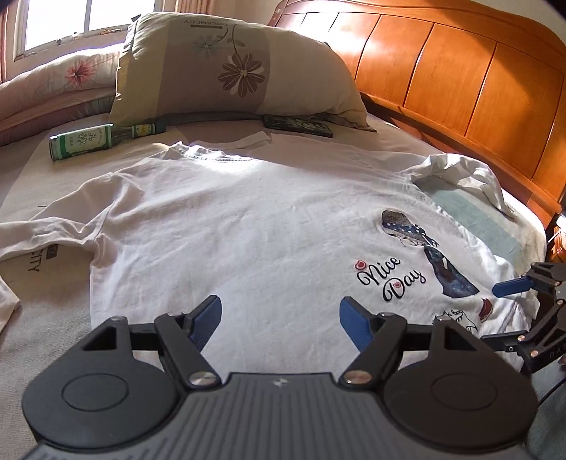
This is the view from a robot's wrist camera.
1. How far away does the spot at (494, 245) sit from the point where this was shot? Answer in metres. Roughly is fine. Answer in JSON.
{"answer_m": 0.32}
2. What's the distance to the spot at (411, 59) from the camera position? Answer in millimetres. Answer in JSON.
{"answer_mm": 704}
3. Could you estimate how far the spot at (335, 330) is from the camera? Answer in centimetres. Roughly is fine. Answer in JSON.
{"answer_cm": 19}
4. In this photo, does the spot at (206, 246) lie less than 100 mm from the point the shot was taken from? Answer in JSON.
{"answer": false}
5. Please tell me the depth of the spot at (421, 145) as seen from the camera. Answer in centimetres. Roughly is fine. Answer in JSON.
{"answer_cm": 66}
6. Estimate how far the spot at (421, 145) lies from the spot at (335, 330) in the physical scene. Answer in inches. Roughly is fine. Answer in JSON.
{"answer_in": 27}
